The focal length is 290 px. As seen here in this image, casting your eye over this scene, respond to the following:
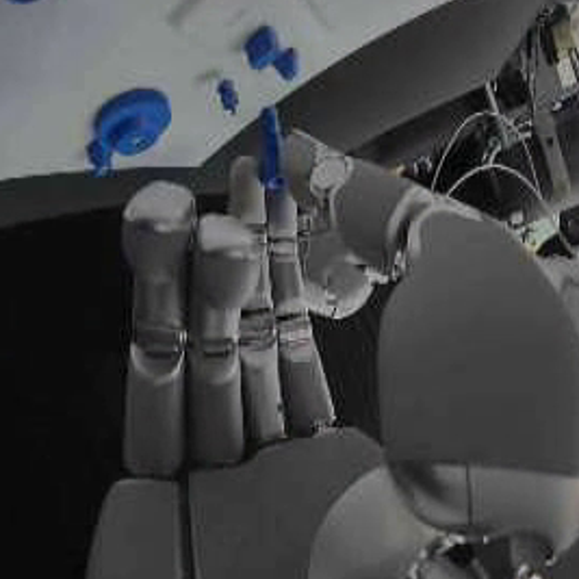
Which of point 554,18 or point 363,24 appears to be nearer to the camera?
point 363,24

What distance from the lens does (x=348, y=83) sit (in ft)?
1.034

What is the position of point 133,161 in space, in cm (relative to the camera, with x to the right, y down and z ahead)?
(-16.5, -10.2, 27.1)

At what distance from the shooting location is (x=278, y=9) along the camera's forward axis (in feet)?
0.516

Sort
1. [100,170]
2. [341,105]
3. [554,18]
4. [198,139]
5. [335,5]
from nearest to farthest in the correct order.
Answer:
[335,5] < [100,170] < [198,139] < [341,105] < [554,18]

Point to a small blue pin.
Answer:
(269, 146)

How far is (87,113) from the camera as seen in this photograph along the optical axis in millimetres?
169

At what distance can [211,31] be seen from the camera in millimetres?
156

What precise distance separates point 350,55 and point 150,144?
20.3 cm

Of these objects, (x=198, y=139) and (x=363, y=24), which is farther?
(x=198, y=139)

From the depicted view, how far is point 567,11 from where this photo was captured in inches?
23.89

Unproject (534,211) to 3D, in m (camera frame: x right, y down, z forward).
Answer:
(1.064, -0.263, 0.955)

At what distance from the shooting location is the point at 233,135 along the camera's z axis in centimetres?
33.1

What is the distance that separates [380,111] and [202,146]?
329 mm

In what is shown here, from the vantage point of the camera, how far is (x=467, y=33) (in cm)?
25.4

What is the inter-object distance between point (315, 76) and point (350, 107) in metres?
0.145

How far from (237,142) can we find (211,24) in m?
0.216

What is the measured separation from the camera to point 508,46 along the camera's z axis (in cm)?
30.7
